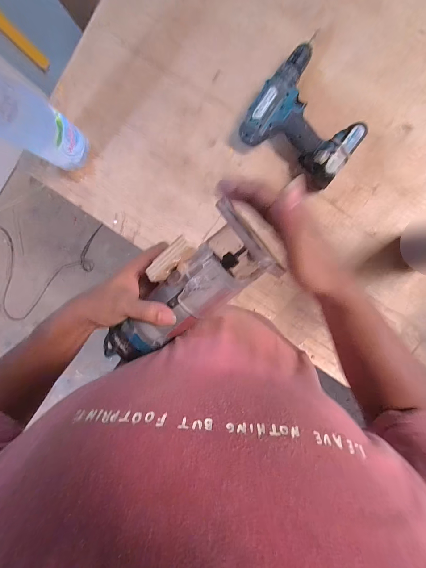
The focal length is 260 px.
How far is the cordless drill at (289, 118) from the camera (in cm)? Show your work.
Opposite edges: (311, 44), (241, 142)
Physical span ≈ 22.5 cm
Span in pixels = √((311 − 241)² + (142 − 44)²) = 120 px
Distance = focal length × physical span ÷ span in pixels = 260 × 22.5 ÷ 120 = 48.8 cm
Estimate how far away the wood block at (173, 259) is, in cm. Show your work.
Opposite edges: (148, 279), (189, 242)
Physical span ≈ 6.0 cm
Span in pixels = √((189 − 148)² + (279 − 242)²) = 55 px
Distance = focal length × physical span ÷ span in pixels = 260 × 6.0 ÷ 55 = 28.4 cm
